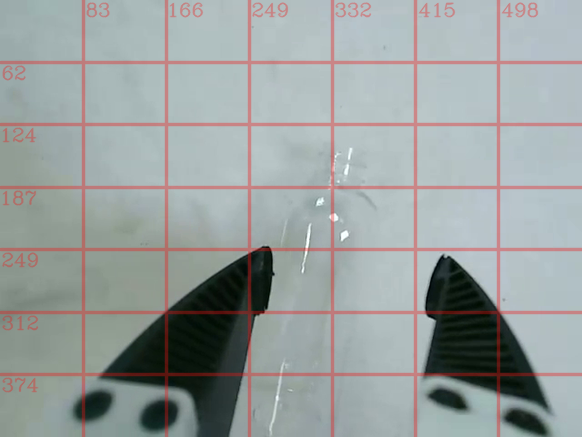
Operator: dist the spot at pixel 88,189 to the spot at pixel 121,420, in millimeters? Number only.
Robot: 128
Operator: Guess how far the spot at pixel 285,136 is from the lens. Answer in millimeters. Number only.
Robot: 178
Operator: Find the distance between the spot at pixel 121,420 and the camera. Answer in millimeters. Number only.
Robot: 70
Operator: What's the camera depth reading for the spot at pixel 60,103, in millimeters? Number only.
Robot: 173
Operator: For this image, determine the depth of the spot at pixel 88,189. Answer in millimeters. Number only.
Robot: 174
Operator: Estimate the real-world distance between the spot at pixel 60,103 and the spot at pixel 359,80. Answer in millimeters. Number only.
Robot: 127
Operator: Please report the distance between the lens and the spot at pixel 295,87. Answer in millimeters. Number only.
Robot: 177
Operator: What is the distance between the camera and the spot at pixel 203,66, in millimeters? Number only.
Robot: 175
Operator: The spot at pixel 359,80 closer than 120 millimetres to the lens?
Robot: No.
